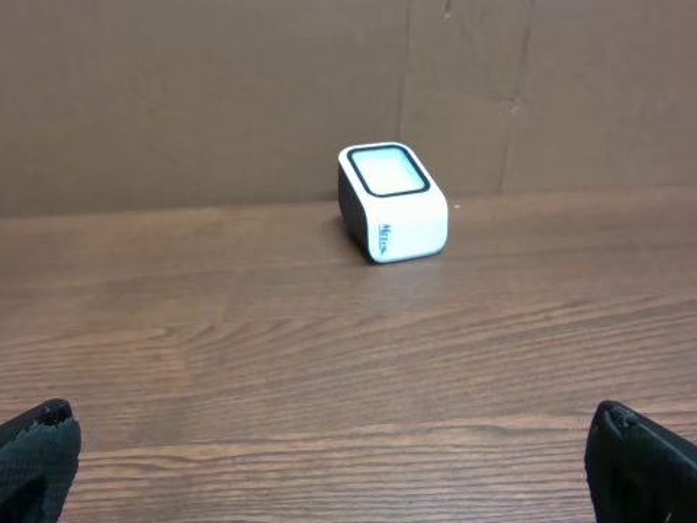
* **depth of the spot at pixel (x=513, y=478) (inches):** 11.0
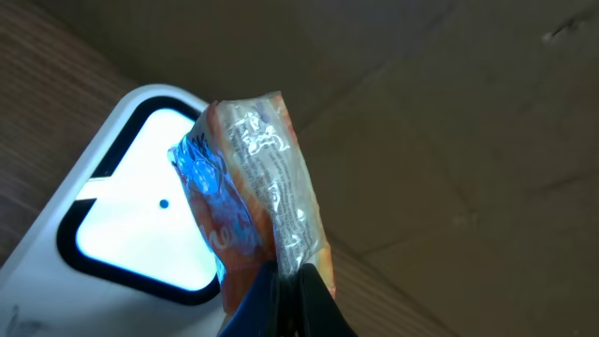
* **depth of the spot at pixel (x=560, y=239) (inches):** 9.4
